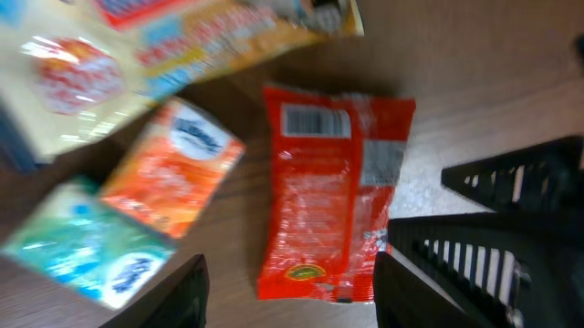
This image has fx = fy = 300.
Q1. Someone faces the lens and wants the teal pack near (79, 244). Starting from the orange pack near (339, 136), which way should they reach, their left or right?
A1. right

Q2. If a horizontal line swept down the image from its top edge, which would it touch first, the orange pack near (339, 136) or the teal pack near (79, 244)?
A2. the orange pack

Q3. Drawing a vertical divider line midway between the orange pack near (339, 136) and the teal pack near (79, 244), which side of it is the teal pack near (79, 244) on, left or right?
A3. left

